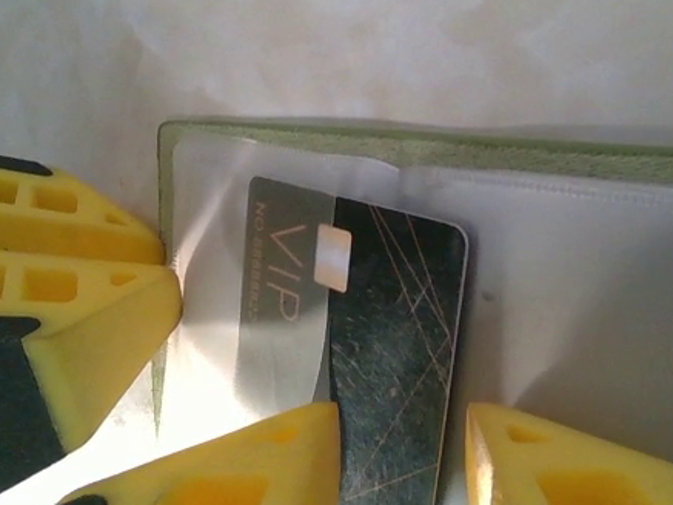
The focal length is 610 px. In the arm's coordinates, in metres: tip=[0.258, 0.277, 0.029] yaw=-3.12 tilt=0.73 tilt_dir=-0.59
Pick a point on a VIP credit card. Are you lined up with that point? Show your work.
VIP credit card: at (378, 271)
Spot straight below the gripper: (456, 402)
Error right in the image ≈ -0.017 m
Error up in the image ≈ 0.021 m
Image right, in the arm's axes = (cos(yaw), sin(yaw)) = (cos(-3.12), sin(-3.12)) = (-1.000, -0.022)
Image up, in the arm's axes = (-sin(yaw), cos(yaw)) = (0.022, -1.000)
Move = error right × image right + error up × image up = -0.017 × (-1.000, -0.022) + 0.021 × (0.022, -1.000) = (0.017, -0.021) m
Goal = tip + move = (0.258, 0.277) + (0.017, -0.021) = (0.275, 0.256) m
Length of the move = √(0.017² + (-0.021)²) = 0.027 m
Lined up (within 0.02 m)? 0.027 ≥ 0.02, so no
